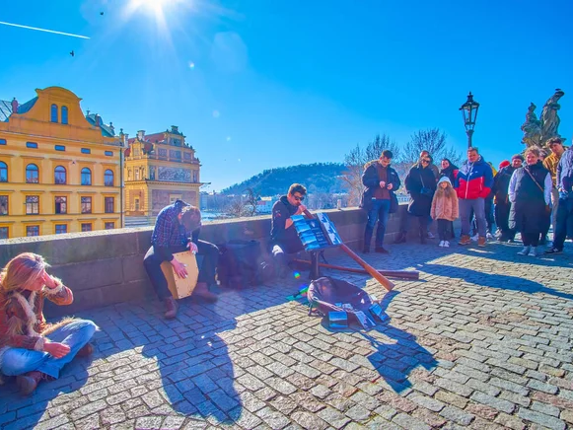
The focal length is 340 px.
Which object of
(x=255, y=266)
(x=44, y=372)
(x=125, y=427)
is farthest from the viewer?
(x=255, y=266)

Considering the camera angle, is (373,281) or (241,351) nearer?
(241,351)

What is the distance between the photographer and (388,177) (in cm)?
801

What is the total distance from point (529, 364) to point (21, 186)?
161ft

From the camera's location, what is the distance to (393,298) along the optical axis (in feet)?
15.3

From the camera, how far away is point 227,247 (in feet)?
18.0

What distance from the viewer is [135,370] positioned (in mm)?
2855

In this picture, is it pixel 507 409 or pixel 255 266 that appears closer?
pixel 507 409

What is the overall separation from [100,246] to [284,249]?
2770mm

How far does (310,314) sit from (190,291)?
1635 mm

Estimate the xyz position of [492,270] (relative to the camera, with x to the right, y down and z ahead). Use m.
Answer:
(3.70, 1.00, 6.10)

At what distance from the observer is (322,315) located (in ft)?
13.3

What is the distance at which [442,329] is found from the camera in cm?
357

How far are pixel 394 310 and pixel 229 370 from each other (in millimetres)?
2267

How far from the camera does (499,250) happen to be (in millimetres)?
8041

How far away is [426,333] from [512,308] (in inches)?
60.7

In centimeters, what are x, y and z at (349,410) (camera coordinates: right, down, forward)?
(42, 132, 229)

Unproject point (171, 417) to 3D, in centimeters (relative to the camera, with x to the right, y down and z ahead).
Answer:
(-76, 133, 225)

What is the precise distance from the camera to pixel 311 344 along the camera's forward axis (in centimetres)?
329

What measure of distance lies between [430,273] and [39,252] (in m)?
5.79

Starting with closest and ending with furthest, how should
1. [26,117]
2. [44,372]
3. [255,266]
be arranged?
[44,372]
[255,266]
[26,117]

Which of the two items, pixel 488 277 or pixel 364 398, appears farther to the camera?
pixel 488 277

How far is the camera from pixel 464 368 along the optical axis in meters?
2.78
